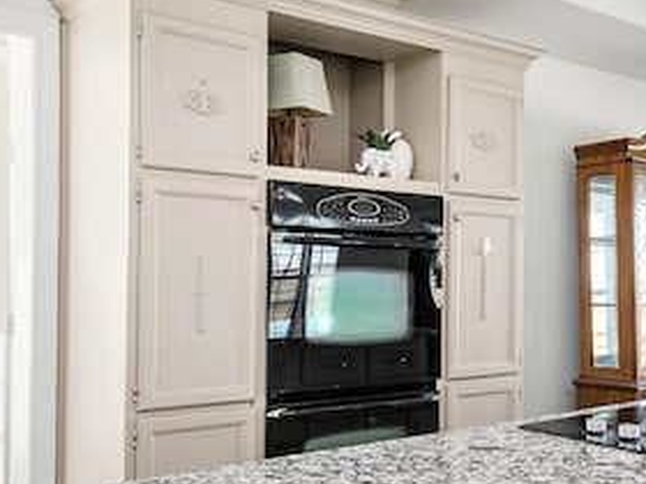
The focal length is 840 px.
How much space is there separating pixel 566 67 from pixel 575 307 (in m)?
1.30

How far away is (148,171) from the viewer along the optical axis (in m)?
2.48

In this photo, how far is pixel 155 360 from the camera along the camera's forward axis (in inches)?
98.0

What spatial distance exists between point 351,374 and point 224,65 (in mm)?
1108

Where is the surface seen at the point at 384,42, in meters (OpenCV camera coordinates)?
(0.23, -0.74, 3.11)

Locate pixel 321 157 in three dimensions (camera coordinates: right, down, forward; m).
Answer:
(0.00, -0.35, 3.45)

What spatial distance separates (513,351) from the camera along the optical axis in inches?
133

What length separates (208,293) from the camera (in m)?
2.59

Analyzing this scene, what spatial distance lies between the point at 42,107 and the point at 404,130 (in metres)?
1.34

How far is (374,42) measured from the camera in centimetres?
312

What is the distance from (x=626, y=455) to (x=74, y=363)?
186 centimetres

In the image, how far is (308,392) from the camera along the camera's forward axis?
2796 millimetres

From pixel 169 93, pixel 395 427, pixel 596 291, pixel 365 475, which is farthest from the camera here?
pixel 596 291

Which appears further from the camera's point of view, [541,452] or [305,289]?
[305,289]

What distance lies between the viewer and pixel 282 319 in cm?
274

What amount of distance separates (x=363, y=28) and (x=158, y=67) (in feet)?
2.66

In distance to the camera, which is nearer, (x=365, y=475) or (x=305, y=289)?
(x=365, y=475)

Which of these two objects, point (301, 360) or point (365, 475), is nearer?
point (365, 475)

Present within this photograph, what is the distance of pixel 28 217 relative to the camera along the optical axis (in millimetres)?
2834

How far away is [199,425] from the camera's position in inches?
101

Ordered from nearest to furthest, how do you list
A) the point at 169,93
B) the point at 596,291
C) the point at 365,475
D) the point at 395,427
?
the point at 365,475
the point at 169,93
the point at 395,427
the point at 596,291

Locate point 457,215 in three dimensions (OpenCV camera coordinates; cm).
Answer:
(52, -10, 320)

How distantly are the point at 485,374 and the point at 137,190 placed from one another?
1.57 metres
